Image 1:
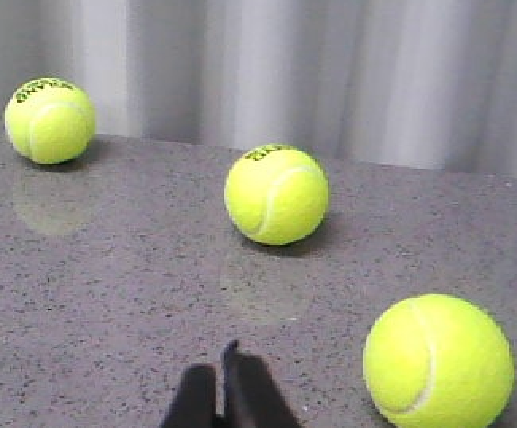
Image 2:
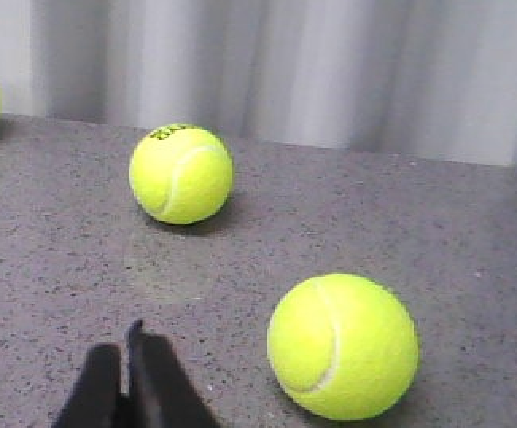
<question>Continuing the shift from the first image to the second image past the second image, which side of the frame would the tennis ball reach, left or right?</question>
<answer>left</answer>
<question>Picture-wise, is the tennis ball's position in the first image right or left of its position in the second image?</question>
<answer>right</answer>
